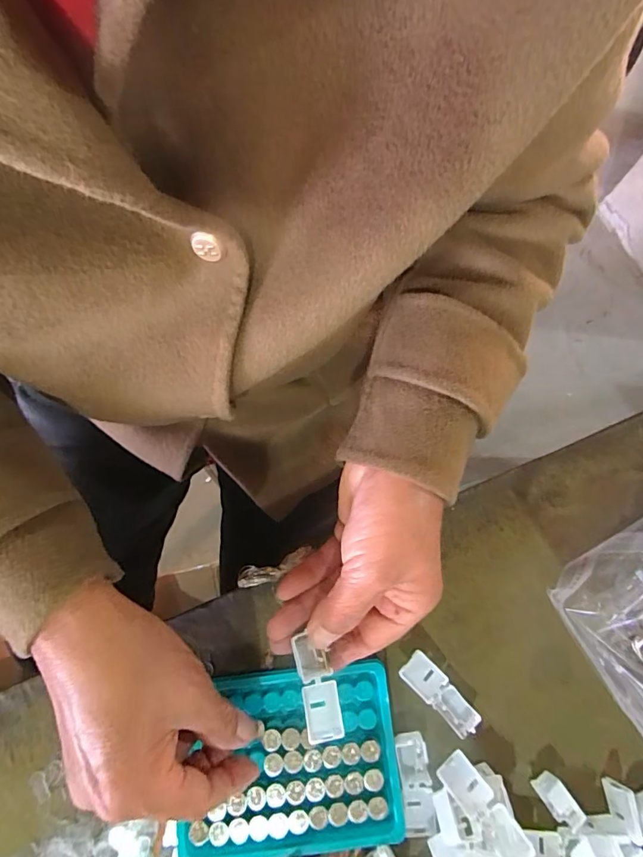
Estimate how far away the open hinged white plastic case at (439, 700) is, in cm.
27.9
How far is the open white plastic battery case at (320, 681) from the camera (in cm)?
25.0
